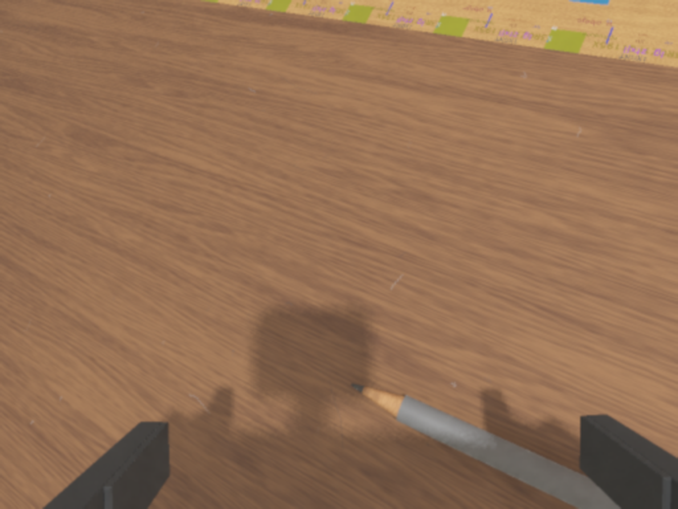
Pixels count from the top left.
Tell me how far into the scene the spot at pixel (600, 241) sits, measured from the camera. Answer: Approx. 20.9 centimeters.
Where along the depth axis is the marker seen at (493, 450), counting from the camera? Answer: Approx. 18.3 centimeters.
need distance the spot at pixel (89, 123) to the marker seen at (493, 450) Answer: Approx. 36.2 centimeters.
Tell me the distance from the viewpoint to the spot at pixel (203, 192). Answer: Approx. 29.1 centimeters.
So how far away from us is the spot at pixel (399, 80) in this picture? Answer: Approx. 27.5 centimeters.
Distance, the spot at pixel (600, 241) to the spot at pixel (399, 80)? Answer: Approx. 15.1 centimeters.
